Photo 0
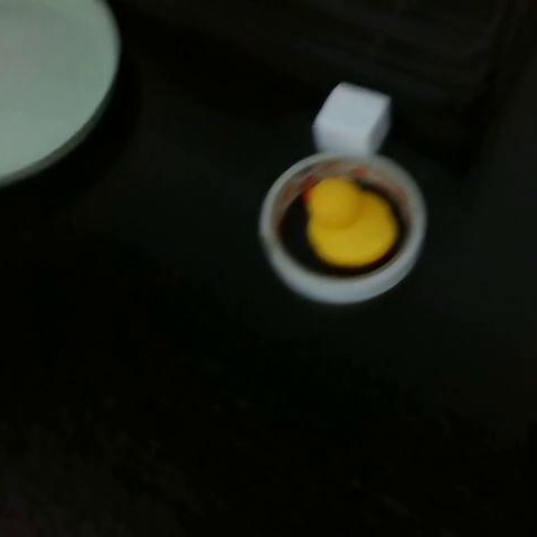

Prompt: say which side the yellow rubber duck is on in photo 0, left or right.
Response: Right

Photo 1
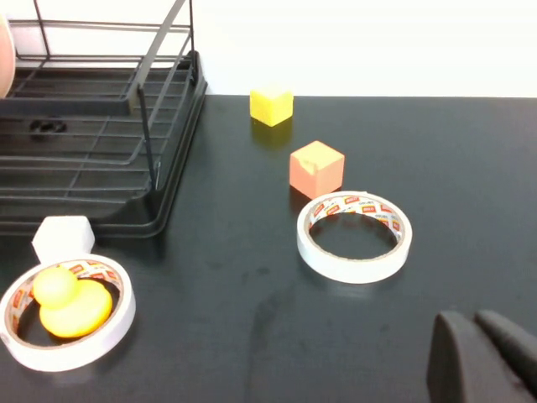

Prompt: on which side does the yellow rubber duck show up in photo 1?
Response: Left

